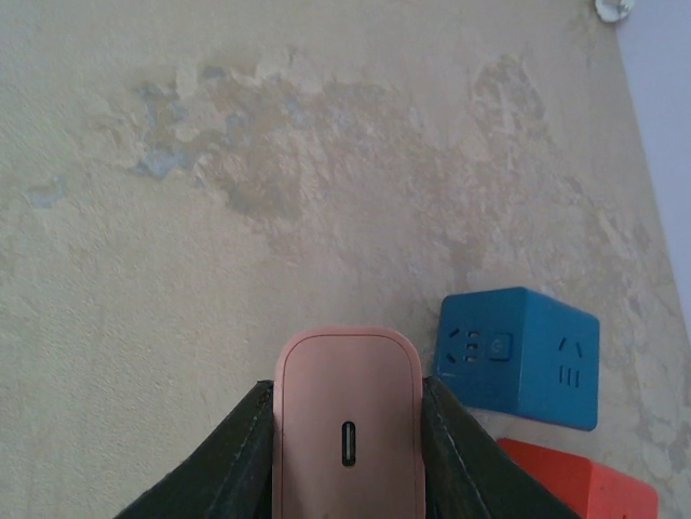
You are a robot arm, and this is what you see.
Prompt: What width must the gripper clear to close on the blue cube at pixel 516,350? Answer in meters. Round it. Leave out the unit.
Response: 0.06

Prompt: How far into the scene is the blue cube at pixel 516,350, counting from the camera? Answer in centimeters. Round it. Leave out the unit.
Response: 19

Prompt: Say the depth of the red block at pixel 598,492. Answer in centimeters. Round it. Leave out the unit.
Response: 20

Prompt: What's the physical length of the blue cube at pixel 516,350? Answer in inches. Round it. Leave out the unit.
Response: 3

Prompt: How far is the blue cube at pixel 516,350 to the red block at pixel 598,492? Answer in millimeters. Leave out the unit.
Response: 82

